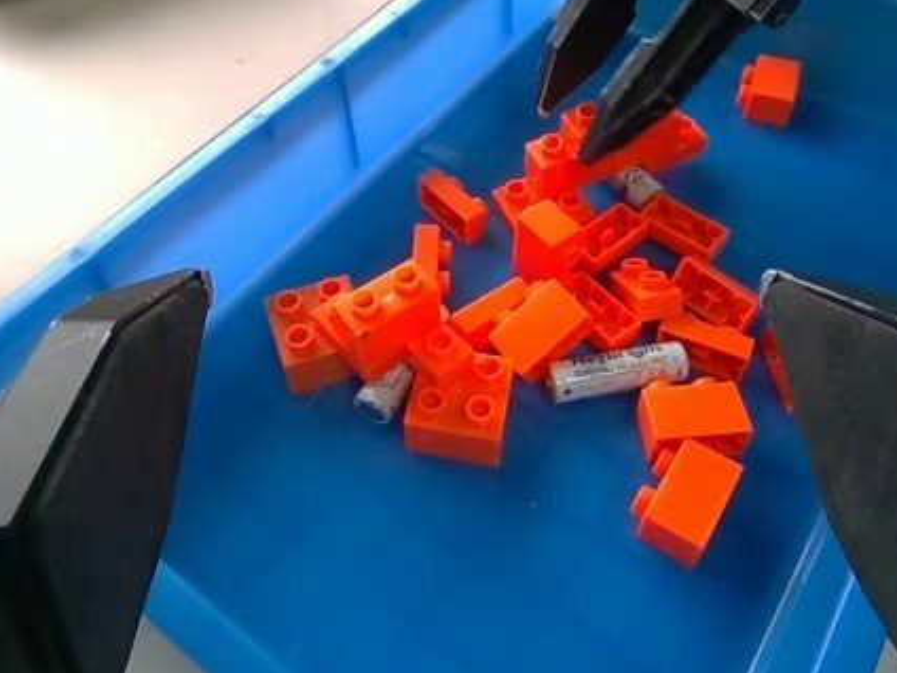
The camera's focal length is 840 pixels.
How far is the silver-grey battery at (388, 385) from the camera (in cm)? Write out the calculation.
Physical size ≈ 2.1 cm
Opposite edges: (366, 417), (404, 364)
Apparent size = √((404 - 366)² + (417 - 364)²) = 65 px
Distance = focal length · physical size / apparent size = 840 · 2.1 / 65 = 27.1 cm
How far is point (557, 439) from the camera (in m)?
0.26
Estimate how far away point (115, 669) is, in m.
0.07
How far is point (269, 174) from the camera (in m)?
0.29
